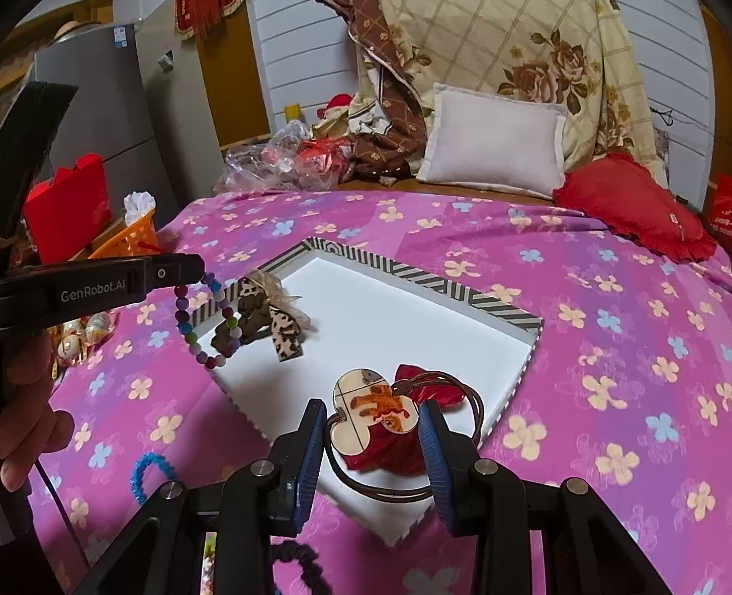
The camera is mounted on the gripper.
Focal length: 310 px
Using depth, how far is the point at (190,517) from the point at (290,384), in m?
Somewhere around 0.223 m.
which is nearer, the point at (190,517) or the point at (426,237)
The point at (190,517) is in front.
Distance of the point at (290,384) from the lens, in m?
The depth is 0.275 m.
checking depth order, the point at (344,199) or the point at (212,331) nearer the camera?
Going with the point at (212,331).
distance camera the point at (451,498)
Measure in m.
The point at (451,498) sits about 0.064 m away.
